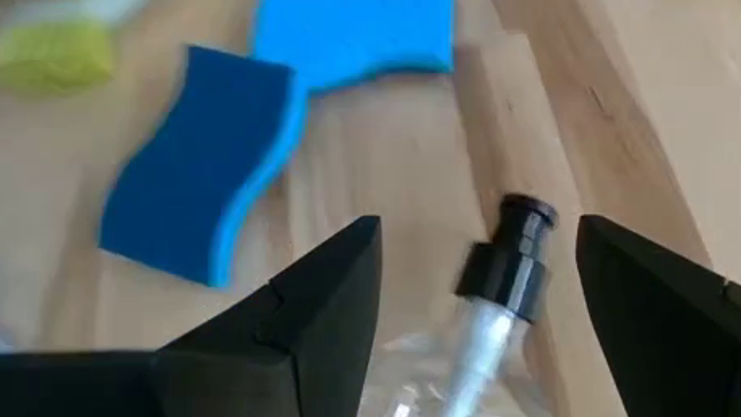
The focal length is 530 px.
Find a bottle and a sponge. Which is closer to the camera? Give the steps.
Bottle: at (451, 388), depth ≈ 16.9 cm
Sponge: at (209, 161), depth ≈ 24.2 cm
Compare the depths: 16.9 < 24.2
Answer: bottle
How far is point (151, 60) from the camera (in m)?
0.302
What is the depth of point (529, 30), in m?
0.276
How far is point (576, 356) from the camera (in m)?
0.206
